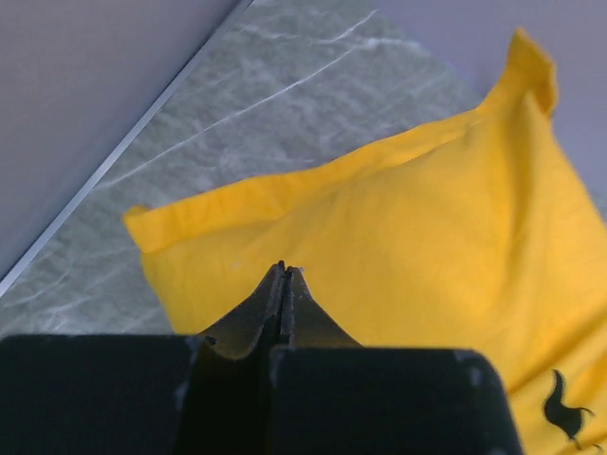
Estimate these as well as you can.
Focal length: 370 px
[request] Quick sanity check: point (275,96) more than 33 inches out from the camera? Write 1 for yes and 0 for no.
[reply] 0
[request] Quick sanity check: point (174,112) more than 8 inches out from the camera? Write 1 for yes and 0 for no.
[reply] 1
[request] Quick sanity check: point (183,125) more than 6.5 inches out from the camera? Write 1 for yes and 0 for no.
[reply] 1
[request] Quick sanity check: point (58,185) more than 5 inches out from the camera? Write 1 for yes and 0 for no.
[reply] 1
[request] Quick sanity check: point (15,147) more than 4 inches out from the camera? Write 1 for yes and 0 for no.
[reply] 1
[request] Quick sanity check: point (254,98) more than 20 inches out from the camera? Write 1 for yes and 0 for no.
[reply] 0
